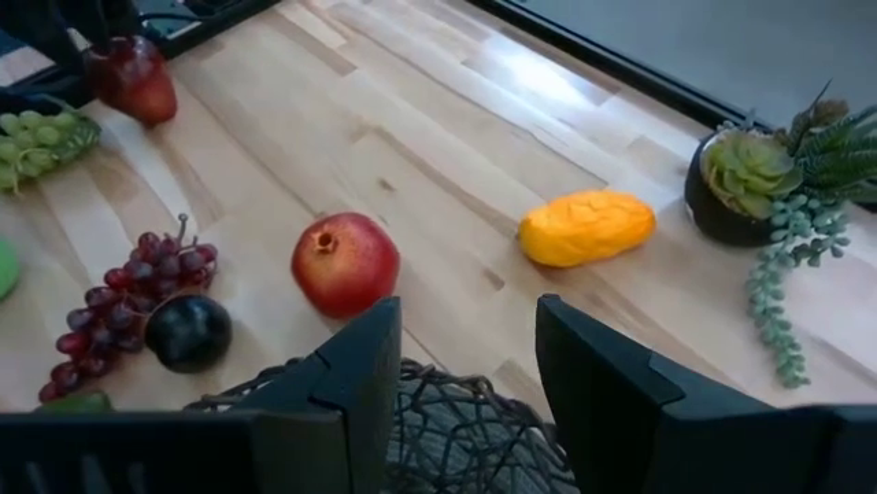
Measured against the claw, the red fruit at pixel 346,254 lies left.
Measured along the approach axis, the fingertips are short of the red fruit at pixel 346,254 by 19 centimetres.
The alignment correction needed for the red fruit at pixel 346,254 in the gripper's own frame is 7 centimetres to the left and 6 centimetres down.
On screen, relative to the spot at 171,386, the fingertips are higher.
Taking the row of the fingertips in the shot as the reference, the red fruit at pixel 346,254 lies above it.
